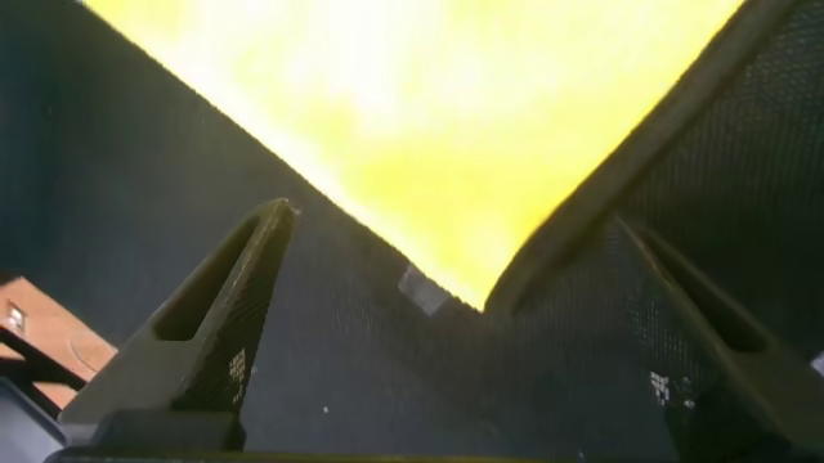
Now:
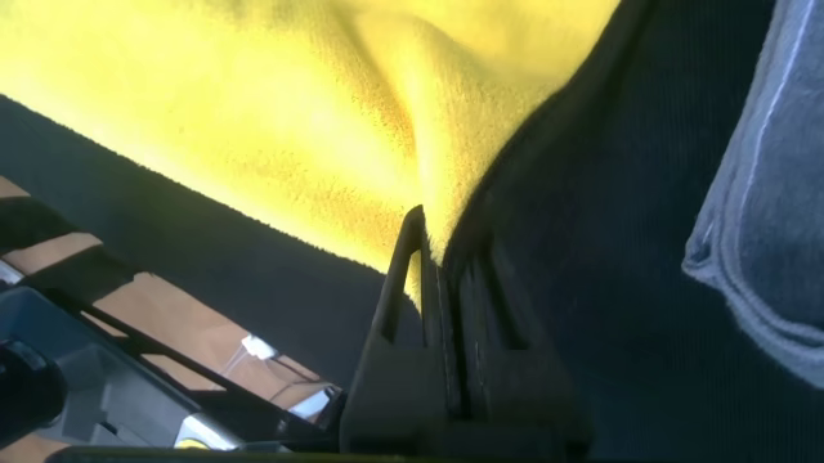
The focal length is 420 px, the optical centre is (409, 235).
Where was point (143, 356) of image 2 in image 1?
[35, 389]
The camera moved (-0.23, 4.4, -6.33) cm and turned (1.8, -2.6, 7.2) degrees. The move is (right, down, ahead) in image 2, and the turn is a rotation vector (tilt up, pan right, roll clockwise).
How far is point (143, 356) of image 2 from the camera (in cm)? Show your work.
Match in image 1: (35, 389)
Lens distortion: small
Corrected for the turn = (35, 389) rotated by (-1.8, 2.6, -7.2) degrees = (85, 442)
Shift in y = 442 - 356 = 86 px
Pixels from centre = 442 - 235 = 207 px
Depth = (focal length * move down - pixels from centre * move ahead) / shift = (420 * 4.4 - 207 * (-6.33)) / 86 = (1848 - (-1310.31)) / 86 = 3158.31 / 86 = 36.7 cm
